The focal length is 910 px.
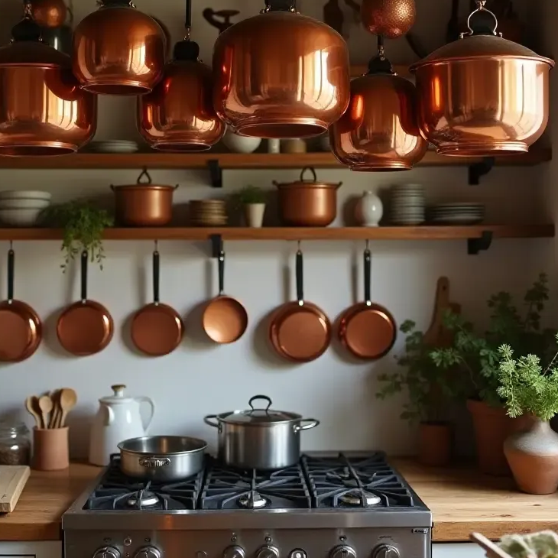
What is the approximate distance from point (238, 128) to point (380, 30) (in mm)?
487

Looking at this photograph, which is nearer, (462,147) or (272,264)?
(462,147)

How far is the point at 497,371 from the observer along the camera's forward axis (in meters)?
2.83

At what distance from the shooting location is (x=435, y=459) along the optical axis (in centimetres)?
317

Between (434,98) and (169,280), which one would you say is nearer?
(434,98)

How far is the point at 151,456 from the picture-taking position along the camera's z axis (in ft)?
9.18

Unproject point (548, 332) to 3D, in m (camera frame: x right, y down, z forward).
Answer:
(0.90, 0.18, 3.10)

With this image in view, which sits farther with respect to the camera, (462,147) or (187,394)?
(187,394)

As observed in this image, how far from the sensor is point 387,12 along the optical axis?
6.39 feet

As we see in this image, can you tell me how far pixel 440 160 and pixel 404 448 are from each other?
104 centimetres

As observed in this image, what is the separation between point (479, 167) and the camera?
10.7 feet

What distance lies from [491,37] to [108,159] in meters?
1.69

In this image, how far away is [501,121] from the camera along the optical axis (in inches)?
65.2

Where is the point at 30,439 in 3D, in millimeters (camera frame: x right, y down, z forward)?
(-876, 566, 3198)

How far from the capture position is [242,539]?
2550mm

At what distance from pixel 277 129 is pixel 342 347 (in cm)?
165

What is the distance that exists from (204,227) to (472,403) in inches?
42.5

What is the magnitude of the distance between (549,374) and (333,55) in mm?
1690

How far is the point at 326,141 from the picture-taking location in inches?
123

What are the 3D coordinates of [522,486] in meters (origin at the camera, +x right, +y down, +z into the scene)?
(0.75, 0.64, 2.85)

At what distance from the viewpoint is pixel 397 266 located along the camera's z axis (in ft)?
10.9
